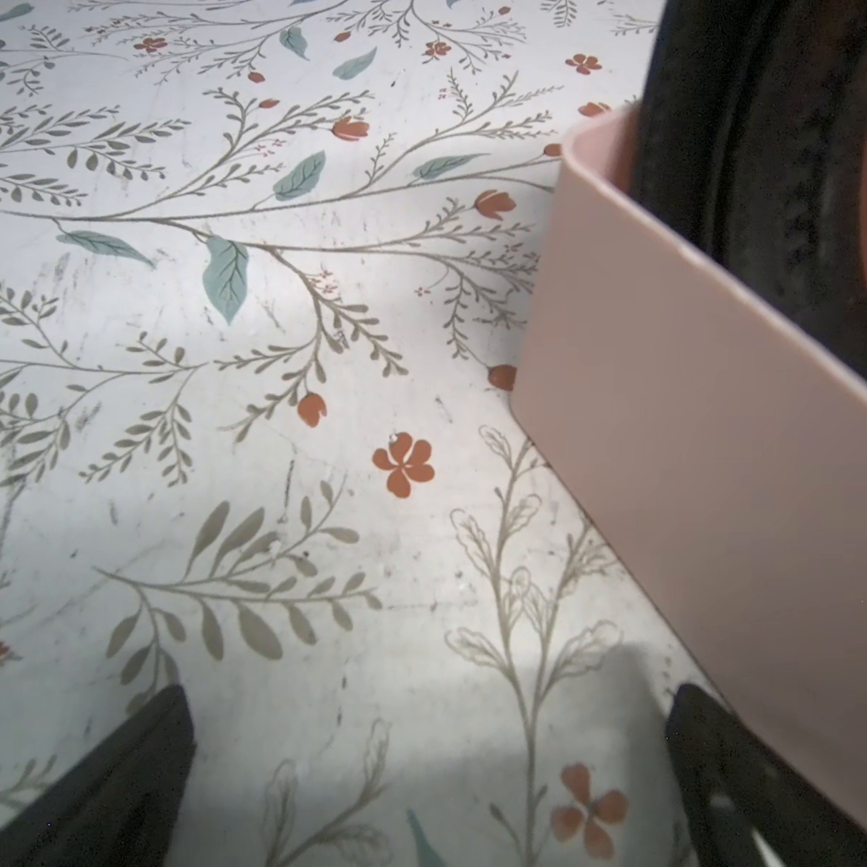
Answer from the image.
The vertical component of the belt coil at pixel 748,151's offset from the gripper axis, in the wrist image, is 9 cm up.
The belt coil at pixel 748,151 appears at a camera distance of 8 cm.
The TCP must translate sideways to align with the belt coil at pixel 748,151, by 5 cm to the right.
